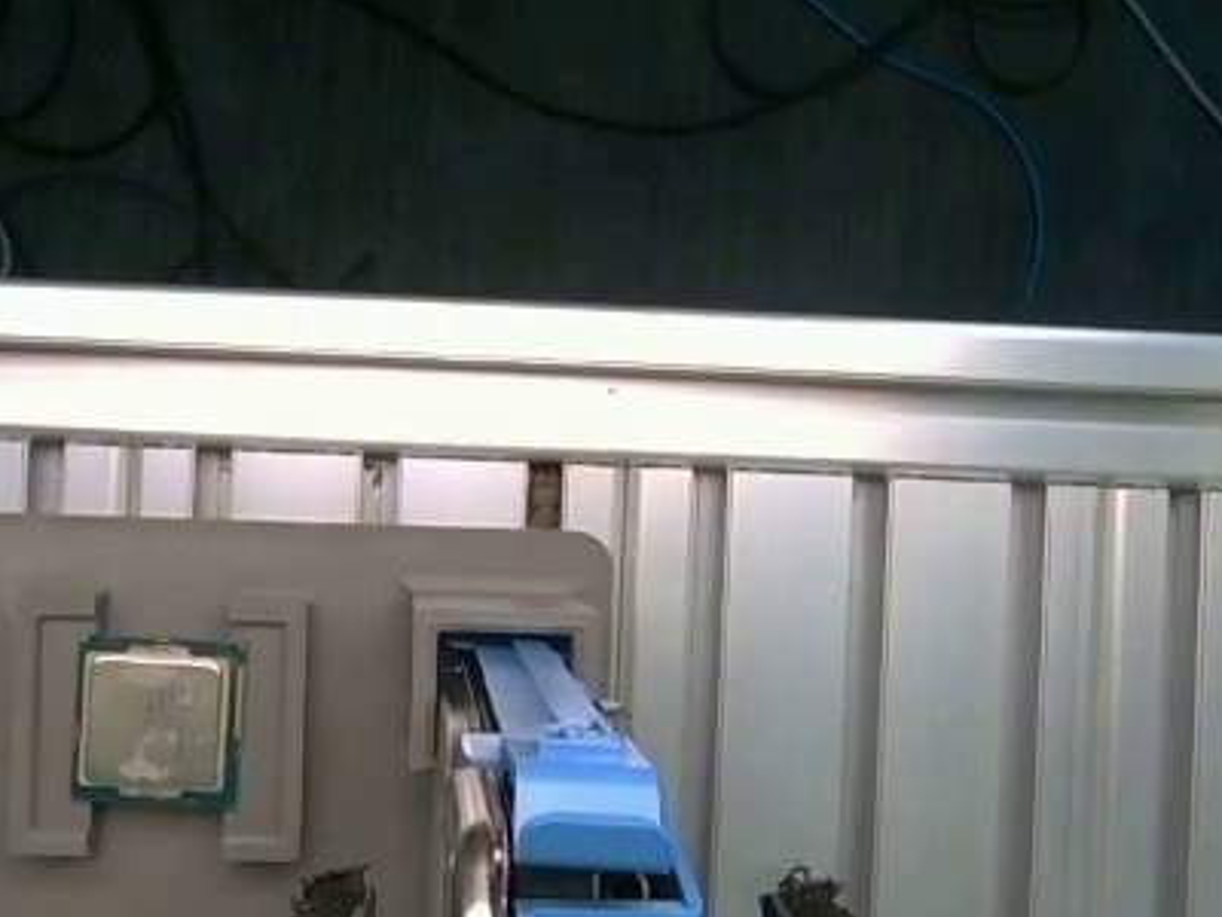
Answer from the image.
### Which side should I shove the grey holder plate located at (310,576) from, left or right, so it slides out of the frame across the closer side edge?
right

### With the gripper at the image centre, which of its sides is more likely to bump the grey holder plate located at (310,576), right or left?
left

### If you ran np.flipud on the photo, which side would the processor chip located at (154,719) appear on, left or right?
left

